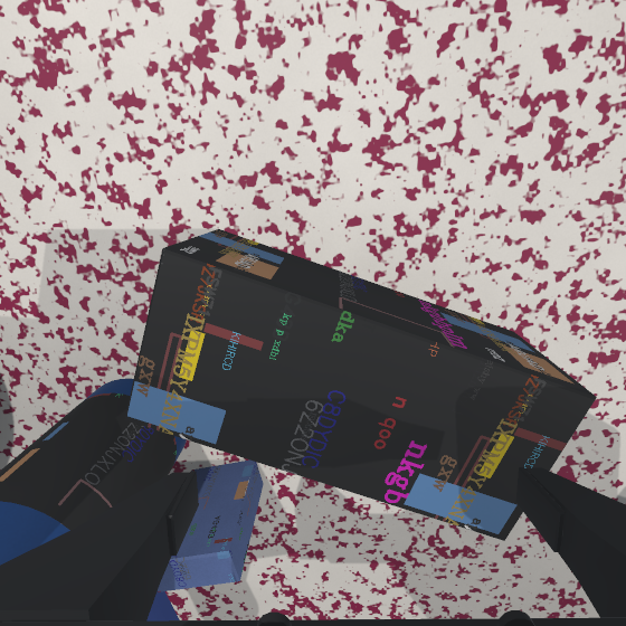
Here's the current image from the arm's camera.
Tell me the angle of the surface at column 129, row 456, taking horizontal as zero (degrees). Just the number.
90
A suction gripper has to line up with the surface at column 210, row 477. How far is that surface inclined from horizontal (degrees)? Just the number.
90
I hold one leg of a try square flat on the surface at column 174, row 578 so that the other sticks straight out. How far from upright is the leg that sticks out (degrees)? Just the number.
0
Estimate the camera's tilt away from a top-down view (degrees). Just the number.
18
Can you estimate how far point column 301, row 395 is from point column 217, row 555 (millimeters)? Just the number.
81
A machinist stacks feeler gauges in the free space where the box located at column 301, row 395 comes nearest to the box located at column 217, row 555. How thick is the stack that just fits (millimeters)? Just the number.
47
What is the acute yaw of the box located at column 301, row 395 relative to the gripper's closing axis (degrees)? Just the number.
20
